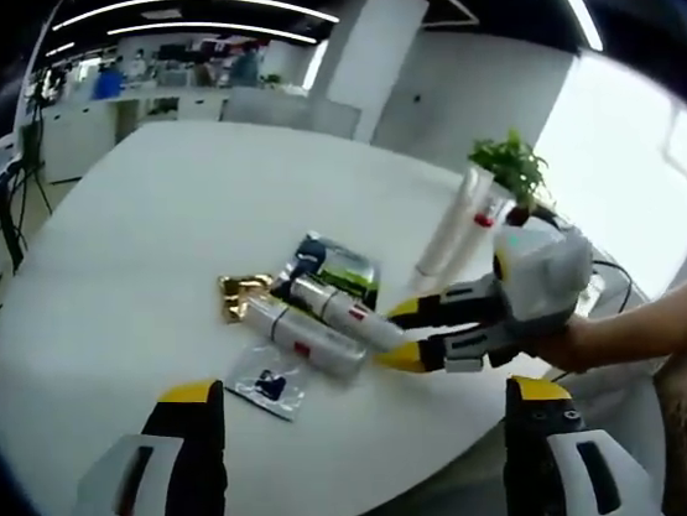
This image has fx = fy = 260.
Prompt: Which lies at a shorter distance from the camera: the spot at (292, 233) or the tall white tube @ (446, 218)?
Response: The tall white tube @ (446, 218).

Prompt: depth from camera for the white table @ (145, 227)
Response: About 28.7 cm.

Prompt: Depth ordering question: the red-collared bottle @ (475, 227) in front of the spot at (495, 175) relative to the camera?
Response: Yep.

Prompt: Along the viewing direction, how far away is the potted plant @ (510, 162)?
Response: About 82.1 cm.

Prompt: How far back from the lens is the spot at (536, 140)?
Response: About 173.4 cm.

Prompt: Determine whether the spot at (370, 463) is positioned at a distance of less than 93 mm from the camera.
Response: Nope.

